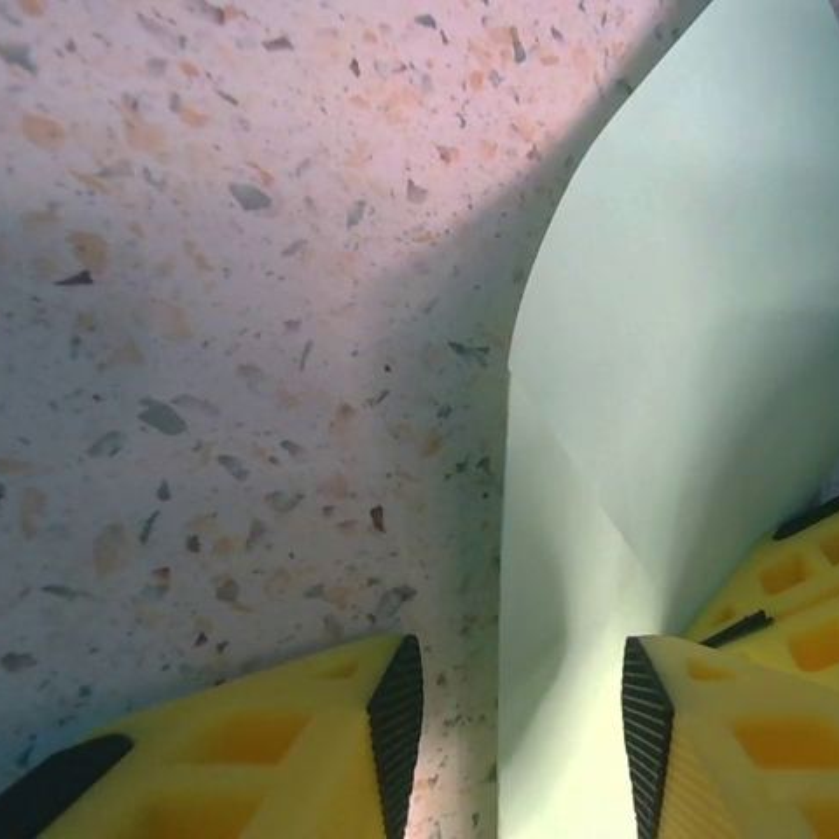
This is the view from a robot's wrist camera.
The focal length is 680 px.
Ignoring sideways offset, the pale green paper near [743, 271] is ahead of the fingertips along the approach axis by 6cm.
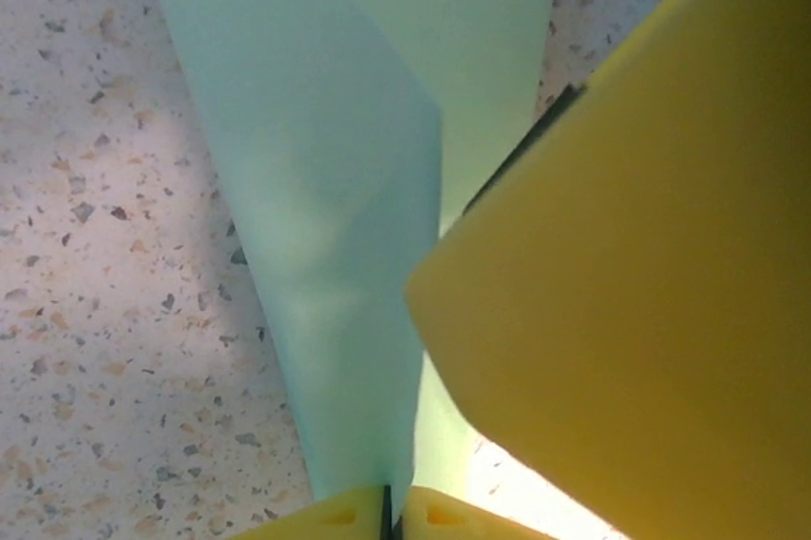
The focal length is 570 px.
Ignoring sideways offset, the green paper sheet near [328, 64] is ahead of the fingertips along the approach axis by 4cm.
